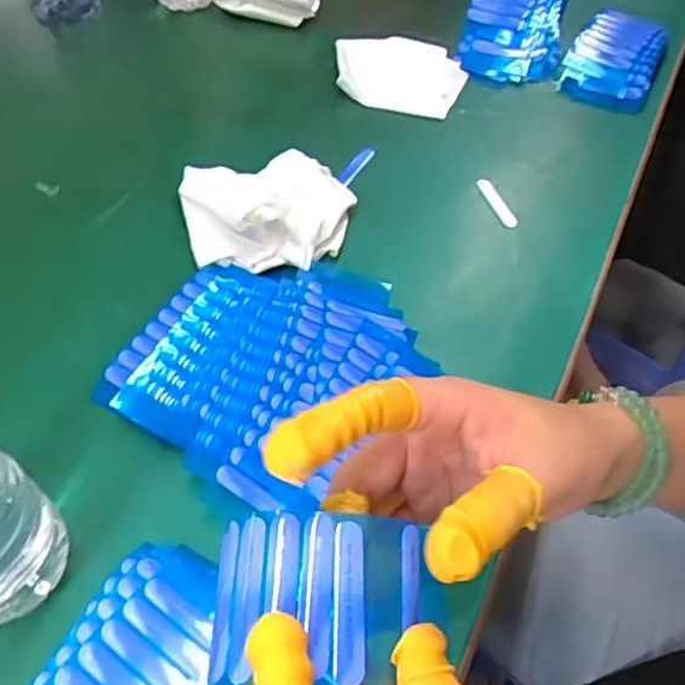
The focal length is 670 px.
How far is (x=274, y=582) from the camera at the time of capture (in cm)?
21.7

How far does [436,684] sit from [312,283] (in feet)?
0.85

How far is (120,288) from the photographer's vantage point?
43.2 centimetres

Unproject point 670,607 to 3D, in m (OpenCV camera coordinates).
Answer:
(0.224, 0.182, 0.440)

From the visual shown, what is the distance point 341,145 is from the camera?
54.0 cm

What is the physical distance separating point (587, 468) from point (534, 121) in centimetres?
38.6

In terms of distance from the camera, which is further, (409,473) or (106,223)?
(106,223)

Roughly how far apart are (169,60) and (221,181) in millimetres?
206

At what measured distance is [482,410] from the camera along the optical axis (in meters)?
0.25

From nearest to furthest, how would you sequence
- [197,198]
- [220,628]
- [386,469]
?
[220,628] < [386,469] < [197,198]

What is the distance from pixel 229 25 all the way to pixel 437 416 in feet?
1.71

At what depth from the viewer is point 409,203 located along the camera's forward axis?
1.597 ft

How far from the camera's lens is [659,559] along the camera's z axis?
17.72 inches

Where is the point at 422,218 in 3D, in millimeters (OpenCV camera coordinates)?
(59, -89, 483)

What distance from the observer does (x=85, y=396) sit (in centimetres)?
38.7

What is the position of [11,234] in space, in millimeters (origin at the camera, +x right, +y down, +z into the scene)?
(-225, -73, 471)

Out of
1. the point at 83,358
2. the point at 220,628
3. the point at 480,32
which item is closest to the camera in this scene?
the point at 220,628

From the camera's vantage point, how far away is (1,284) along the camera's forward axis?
1.469 feet

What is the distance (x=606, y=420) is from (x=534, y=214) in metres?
0.24

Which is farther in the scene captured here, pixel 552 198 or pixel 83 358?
pixel 552 198

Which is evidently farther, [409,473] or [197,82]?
[197,82]

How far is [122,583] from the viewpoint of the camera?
308 mm

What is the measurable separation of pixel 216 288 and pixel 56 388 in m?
0.11
